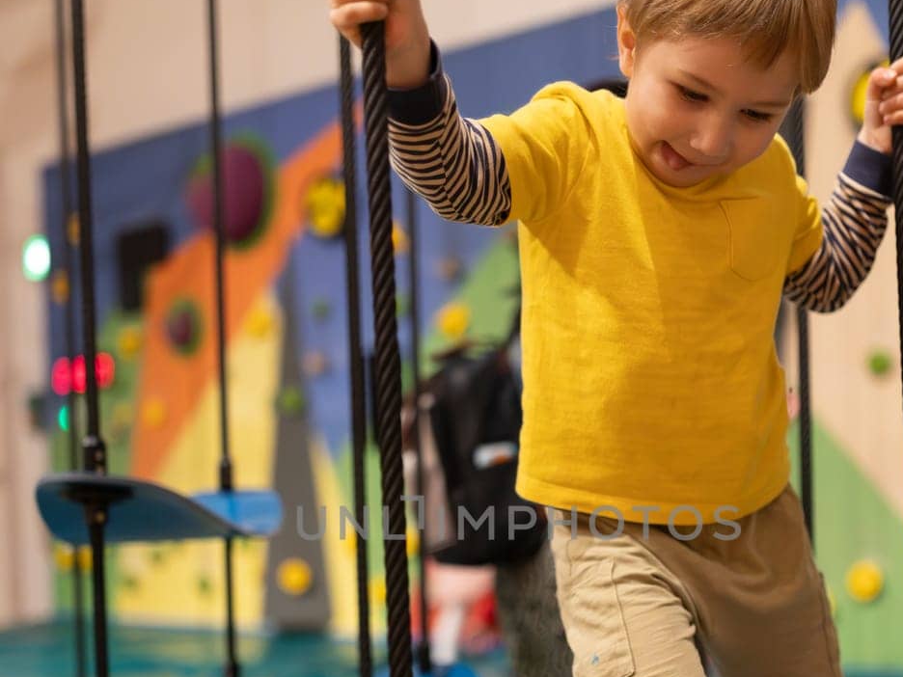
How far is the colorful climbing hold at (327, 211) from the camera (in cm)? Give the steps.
Edges: (324, 176), (324, 240)
Real size ≈ 21.9 cm
Size in pixels = 240 − 176 = 64 px
Focal length ≈ 1390 px
Depth = focal length × real size / size in pixels = 1390 × 21.9 / 64 = 475.6 cm
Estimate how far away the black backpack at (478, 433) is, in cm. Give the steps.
Edges: (510, 333), (513, 568)
Real size ≈ 32.7 cm
Size in pixels = √((513 − 510)² + (568 − 333)²) = 235 px
Depth = focal length × real size / size in pixels = 1390 × 32.7 / 235 = 193.4 cm
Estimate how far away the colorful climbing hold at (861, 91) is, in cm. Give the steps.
Edges: (882, 55), (853, 126)
Real size ≈ 18.4 cm
Size in pixels = √((882 − 853)² + (126 − 55)²) = 77 px
Depth = focal length × real size / size in pixels = 1390 × 18.4 / 77 = 332.2 cm
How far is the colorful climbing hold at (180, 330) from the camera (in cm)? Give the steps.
Edges: (182, 298), (183, 356)
Real size ≈ 21.9 cm
Size in pixels = √((183 − 182)² + (356 − 298)²) = 58 px
Depth = focal length × real size / size in pixels = 1390 × 21.9 / 58 = 524.8 cm
